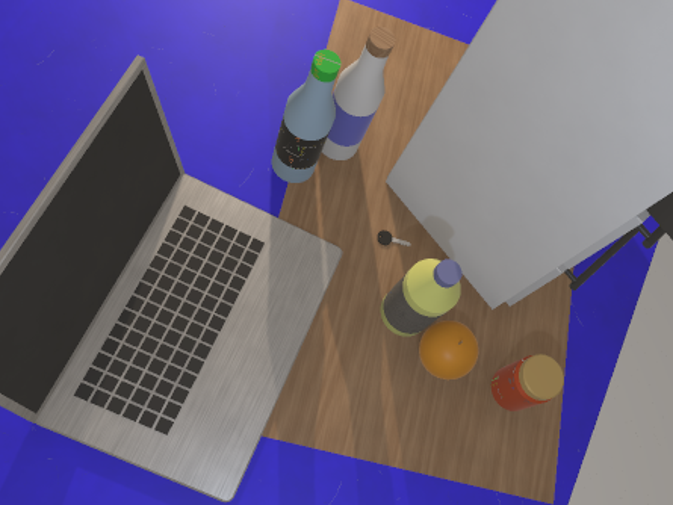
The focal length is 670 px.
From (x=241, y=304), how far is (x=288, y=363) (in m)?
0.093

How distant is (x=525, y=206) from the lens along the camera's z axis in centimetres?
75.1

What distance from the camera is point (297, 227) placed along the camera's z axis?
0.893 meters

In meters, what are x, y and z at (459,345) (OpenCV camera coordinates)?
(0.152, 0.115, 0.819)

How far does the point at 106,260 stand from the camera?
769mm

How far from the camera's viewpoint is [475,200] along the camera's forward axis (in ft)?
2.686

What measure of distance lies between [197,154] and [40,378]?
348 mm

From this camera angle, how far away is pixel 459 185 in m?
0.829

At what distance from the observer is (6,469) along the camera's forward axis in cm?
73.3

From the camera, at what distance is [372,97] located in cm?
82.5

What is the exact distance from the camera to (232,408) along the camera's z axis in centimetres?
79.2

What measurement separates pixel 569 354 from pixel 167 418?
546 mm

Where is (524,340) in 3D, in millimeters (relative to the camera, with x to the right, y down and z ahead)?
(262, 124, 919)

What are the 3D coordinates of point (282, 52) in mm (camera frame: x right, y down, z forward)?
(-79, -293, 1002)

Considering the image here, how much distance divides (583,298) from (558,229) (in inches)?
11.08

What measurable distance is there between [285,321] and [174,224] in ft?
0.602

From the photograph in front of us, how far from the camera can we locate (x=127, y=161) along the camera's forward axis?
0.737 metres
